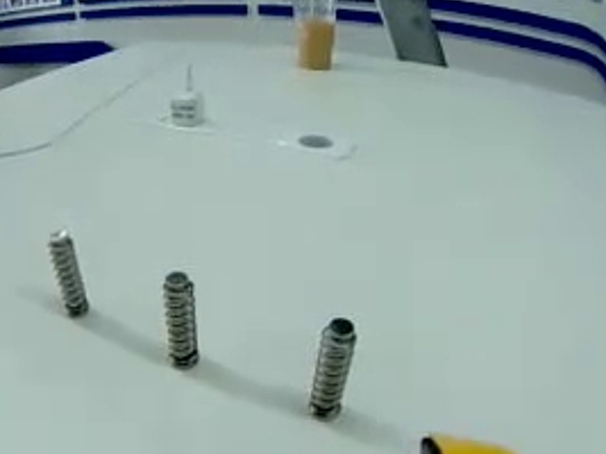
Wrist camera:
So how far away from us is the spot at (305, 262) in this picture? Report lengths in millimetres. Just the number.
346
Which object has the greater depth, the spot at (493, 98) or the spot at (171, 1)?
spot at (171, 1)
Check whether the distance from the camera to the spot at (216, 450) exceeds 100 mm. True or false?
True.
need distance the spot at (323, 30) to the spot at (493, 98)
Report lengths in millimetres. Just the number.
340
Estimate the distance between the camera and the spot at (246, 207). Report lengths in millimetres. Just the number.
409
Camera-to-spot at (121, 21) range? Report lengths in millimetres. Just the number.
2559
